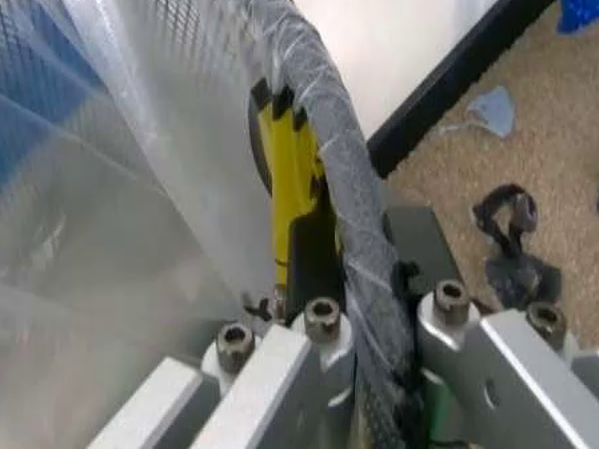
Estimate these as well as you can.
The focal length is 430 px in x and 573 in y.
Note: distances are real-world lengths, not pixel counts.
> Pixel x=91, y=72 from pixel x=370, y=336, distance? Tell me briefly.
Around 6.1 in, point to point.
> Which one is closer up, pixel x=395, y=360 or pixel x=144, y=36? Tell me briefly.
It looks like pixel x=395, y=360 is nearer.
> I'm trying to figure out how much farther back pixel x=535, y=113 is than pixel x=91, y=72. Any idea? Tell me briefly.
Something like 10.1 in.
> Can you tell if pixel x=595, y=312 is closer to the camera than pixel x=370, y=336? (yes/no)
No.
